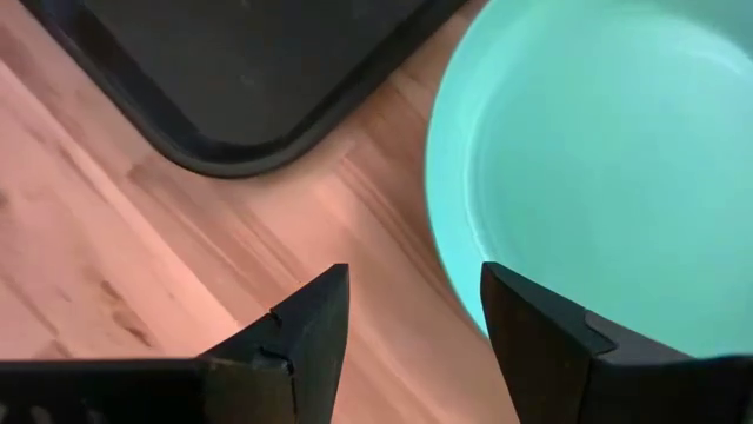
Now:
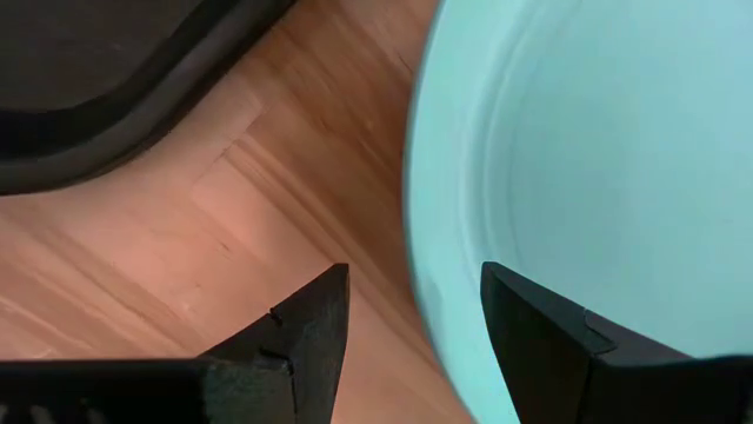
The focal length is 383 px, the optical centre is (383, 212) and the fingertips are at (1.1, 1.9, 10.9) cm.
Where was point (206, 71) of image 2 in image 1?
[336, 118]
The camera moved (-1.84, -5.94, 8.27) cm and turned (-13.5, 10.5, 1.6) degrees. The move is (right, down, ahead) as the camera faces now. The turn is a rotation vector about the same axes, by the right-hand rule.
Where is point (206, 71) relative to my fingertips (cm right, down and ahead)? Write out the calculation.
Match in image 1: (336, 118)
Lens distortion: small
Without the rotation = (336, 118) rotated by (13.5, -10.5, -1.6) degrees = (249, 10)
Shift in y = 10 − 71 = -61 px
Pixels from centre = 10 − 212 = -202 px
Depth = (focal length × move down − pixels from centre × move ahead) / shift = (383 × (-5.94) − (-202) × 8.27) / (-61) = (-2275.02 − (-1670.54)) / (-61) = -604.48 / (-61) = 9.9 cm
Right of the camera = (x − centre x) × depth / focal length = (206 − 383) × 9.9 / 383 = -4.6 cm
Down from the camera = (y − centre y) × depth / focal length = (71 − 212) × 9.9 / 383 = -3.6 cm
From the fingertips = (right, down, depth) − fingertips = (-4.6, -3.6, 9.9) − (1.1, 1.9, 10.9) = (-5.7, -5.5, -1.0) cm
Between the fingers? no
